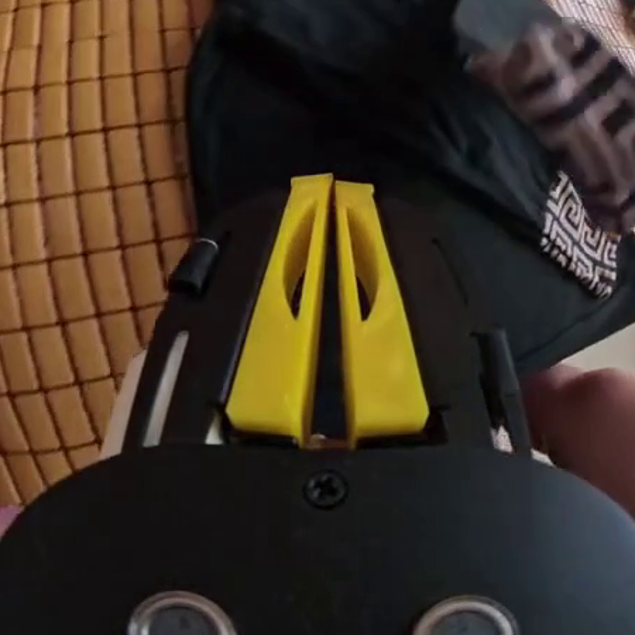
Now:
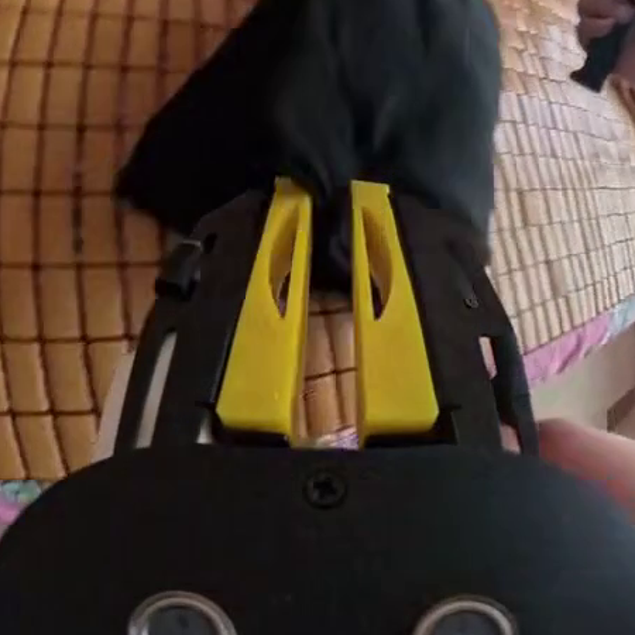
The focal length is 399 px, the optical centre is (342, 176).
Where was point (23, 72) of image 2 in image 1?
[83, 141]
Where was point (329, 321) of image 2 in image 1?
hidden
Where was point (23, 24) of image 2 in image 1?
[70, 94]
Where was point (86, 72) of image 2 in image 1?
[141, 129]
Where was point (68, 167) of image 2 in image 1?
[145, 219]
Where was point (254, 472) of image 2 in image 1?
on the gripper
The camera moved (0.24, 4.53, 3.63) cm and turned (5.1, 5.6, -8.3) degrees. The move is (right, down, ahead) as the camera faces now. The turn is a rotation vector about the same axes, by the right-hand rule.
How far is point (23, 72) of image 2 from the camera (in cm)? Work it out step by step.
In image 1: (83, 141)
Lens distortion: too large to triangulate
Estimated depth ≈ 26.3 cm
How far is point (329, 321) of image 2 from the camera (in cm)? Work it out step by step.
In image 1: hidden, so can't triangulate
Estimated depth ≈ 34.3 cm
